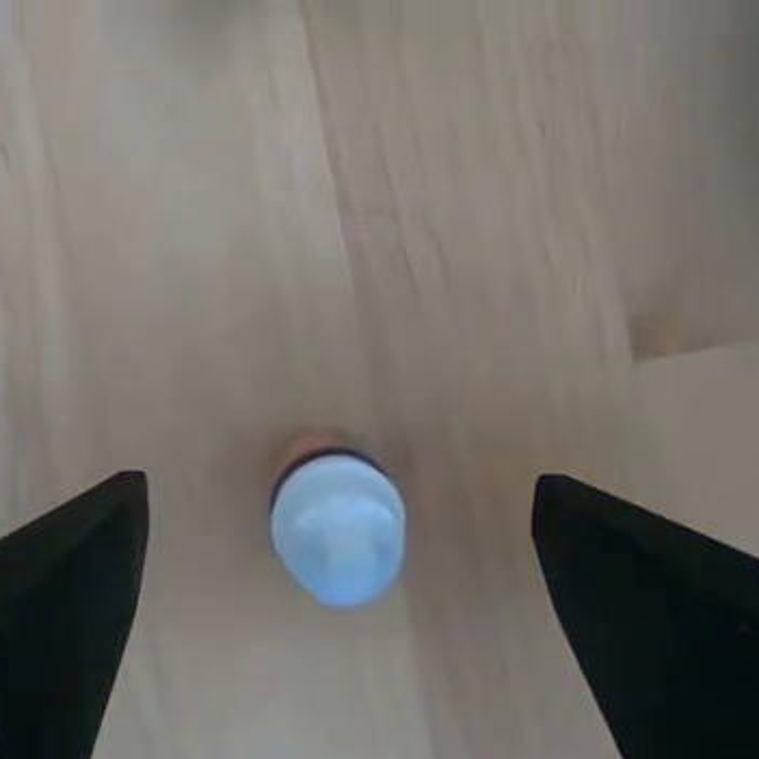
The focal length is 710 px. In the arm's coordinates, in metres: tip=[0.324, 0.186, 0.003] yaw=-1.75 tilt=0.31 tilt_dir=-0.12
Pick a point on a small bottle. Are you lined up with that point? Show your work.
Small bottle: at (336, 500)
Spot straight below the gripper: (350, 507)
Offset right in the picture: about -0.004 m
Offset up in the picture: about 0.005 m
Picture right, in the arm's axes = (cos(yaw), sin(yaw)) = (cos(-1.75), sin(-1.75)) = (-0.178, -0.984)
Picture up, in the arm's axes = (-sin(yaw), cos(yaw)) = (0.984, -0.178)
Move = offset right * picture right + offset up * picture up = -0.004 * (-0.178, -0.984) + 0.005 * (0.984, -0.178) = (0.006, 0.003) m
Target = tip + move = (0.324, 0.186) + (0.006, 0.003) = (0.330, 0.189) m
Distance to move = sqrt(0.006^2 + 0.003^2) = 0.007 m
Lined up (within 0.02 m)? 0.007 < 0.02, so yes
